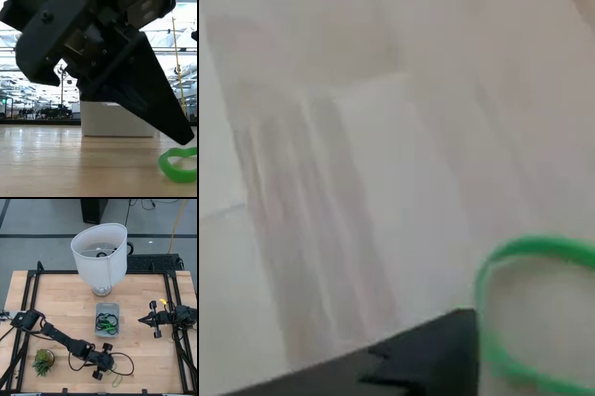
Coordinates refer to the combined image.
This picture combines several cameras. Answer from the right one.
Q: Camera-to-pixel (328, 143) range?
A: 15.2 centimetres.
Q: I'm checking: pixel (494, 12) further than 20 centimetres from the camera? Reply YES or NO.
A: NO.
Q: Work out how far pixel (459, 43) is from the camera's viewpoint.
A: 15.7 centimetres.
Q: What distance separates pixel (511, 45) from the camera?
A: 15.3 centimetres.
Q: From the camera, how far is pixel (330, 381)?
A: 6.6 centimetres.
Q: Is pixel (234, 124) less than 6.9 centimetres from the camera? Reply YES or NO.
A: NO.
